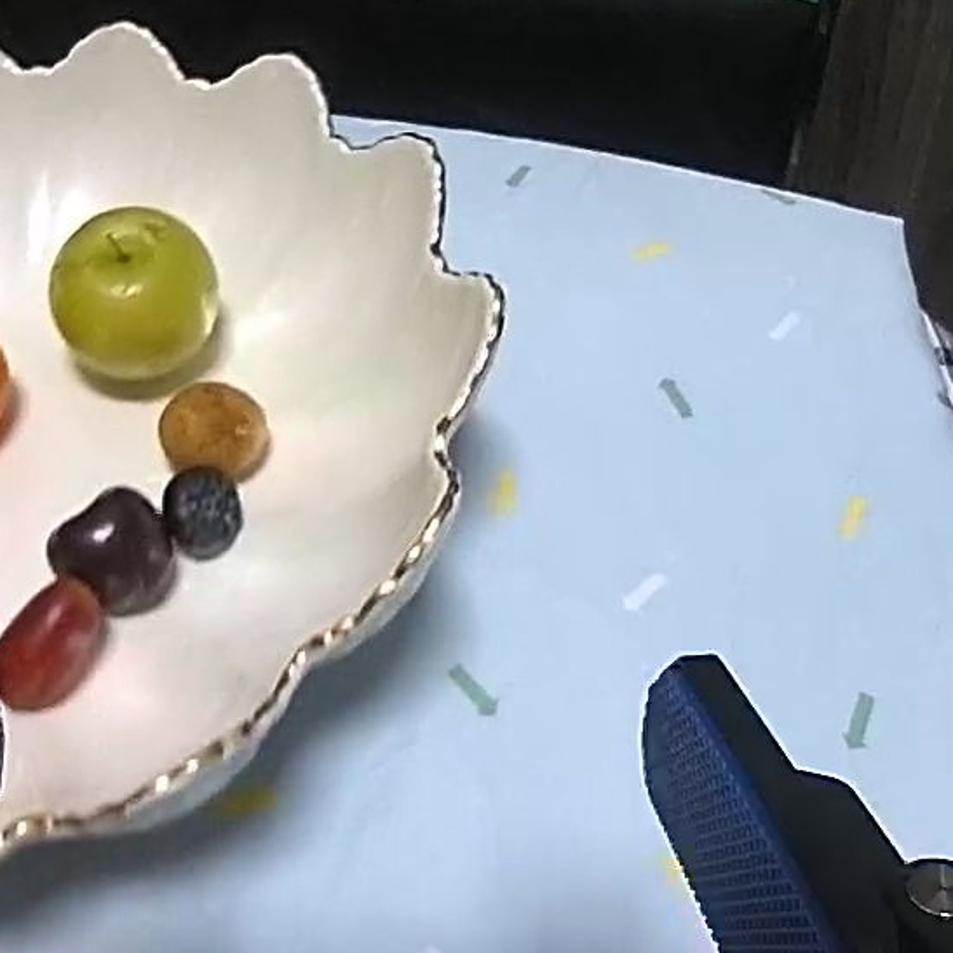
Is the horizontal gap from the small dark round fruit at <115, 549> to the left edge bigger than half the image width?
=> no
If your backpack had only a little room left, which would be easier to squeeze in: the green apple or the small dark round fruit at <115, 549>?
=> the small dark round fruit
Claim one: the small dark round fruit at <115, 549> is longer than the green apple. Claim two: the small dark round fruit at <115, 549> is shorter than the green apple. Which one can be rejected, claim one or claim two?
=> claim one
